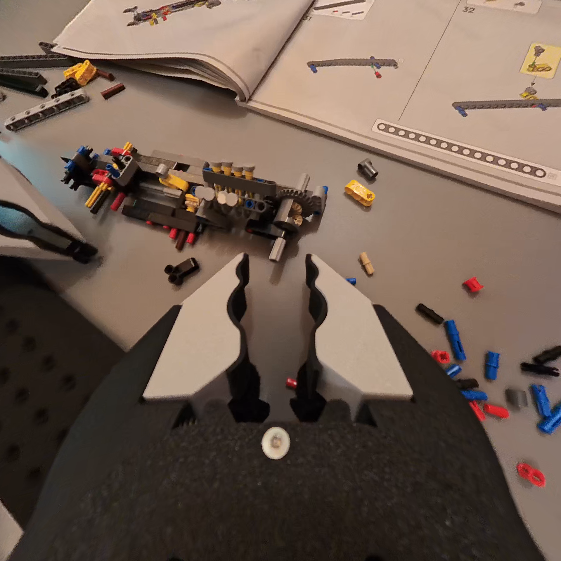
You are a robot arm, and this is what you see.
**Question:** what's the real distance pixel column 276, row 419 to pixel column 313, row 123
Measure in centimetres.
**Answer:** ~22.7 centimetres.

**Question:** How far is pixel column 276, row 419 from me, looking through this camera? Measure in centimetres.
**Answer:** ~14.9 centimetres.

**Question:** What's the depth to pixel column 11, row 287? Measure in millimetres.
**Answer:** ~175 millimetres.

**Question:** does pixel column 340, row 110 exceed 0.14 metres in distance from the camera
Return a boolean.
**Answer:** True

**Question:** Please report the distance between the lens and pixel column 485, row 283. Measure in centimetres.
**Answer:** ~15.5 centimetres.

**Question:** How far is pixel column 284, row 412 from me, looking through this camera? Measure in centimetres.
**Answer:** ~14.9 centimetres.

